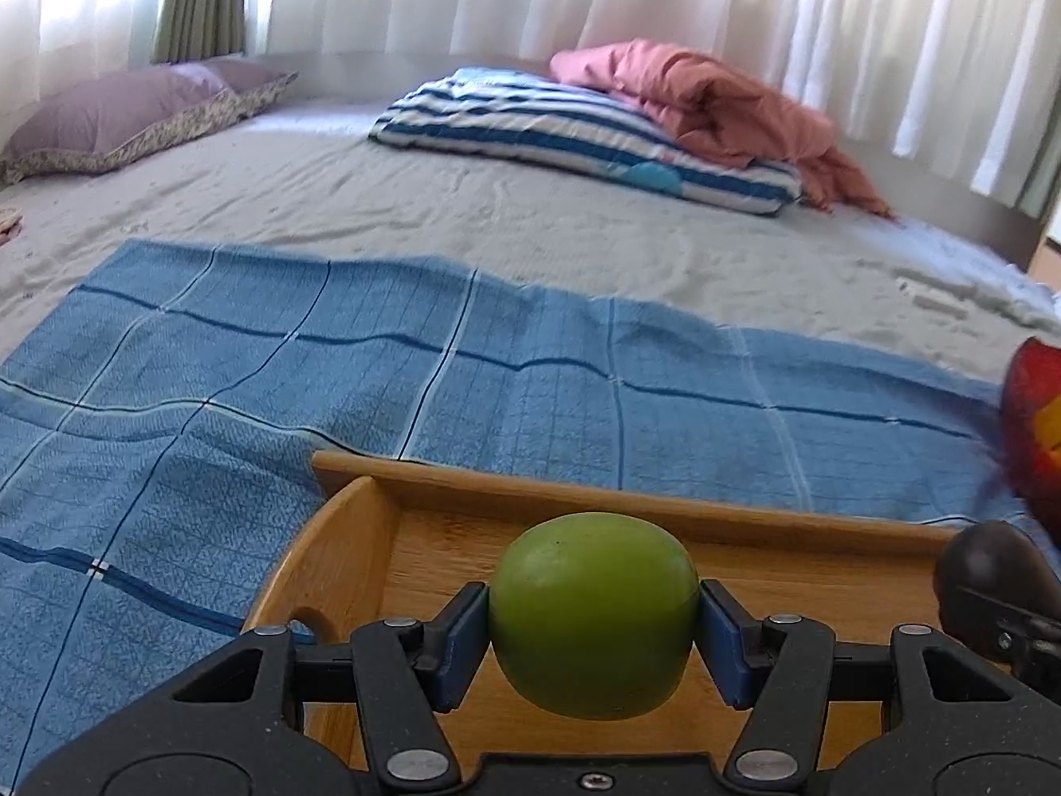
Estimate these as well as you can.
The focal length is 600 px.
> The wooden tray seen at [397, 537] is fixed in place; which horizontal direction should the green round fruit seen at [591, 599] be shifted to reach it?
left
> Someone wants to drag the wooden tray seen at [397, 537] to the blue checked cloth seen at [135, 483]. Do they drag it right or left in the picture?
left
> Is the green round fruit seen at [591, 599] under 0.03 m wide? Answer yes or no.
no
> Against the blue checked cloth seen at [135, 483], is the green round fruit seen at [591, 599] nearer to or farther from the camera? Reply closer or farther.
closer
